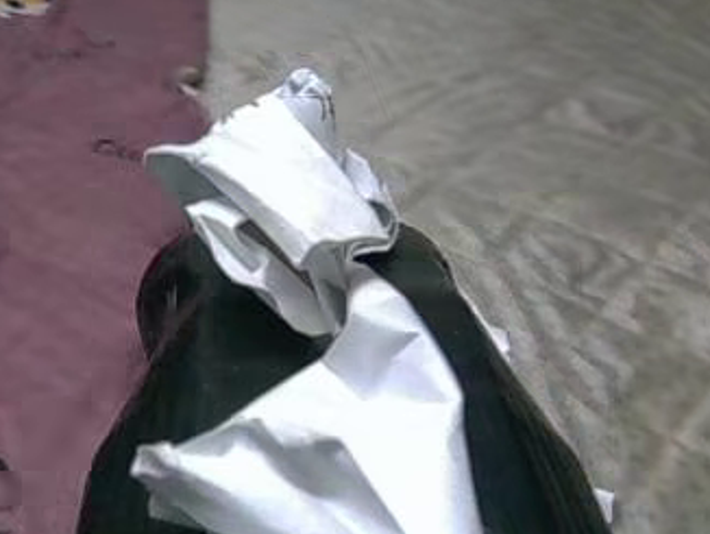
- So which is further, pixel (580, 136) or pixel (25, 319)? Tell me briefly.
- Looks like pixel (580, 136).
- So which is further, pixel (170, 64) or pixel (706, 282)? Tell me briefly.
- Looks like pixel (170, 64).
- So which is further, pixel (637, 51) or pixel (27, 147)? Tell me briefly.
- Looks like pixel (637, 51).
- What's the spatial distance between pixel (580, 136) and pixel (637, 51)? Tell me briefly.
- approx 25.4 cm
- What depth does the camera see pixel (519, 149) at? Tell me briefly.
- Pixel (519, 149) sits about 88.9 cm away.
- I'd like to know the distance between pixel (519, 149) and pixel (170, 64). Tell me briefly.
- The distance is about 36.8 cm.
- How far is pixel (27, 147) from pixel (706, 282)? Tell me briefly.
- Best guess: 58.0 cm.
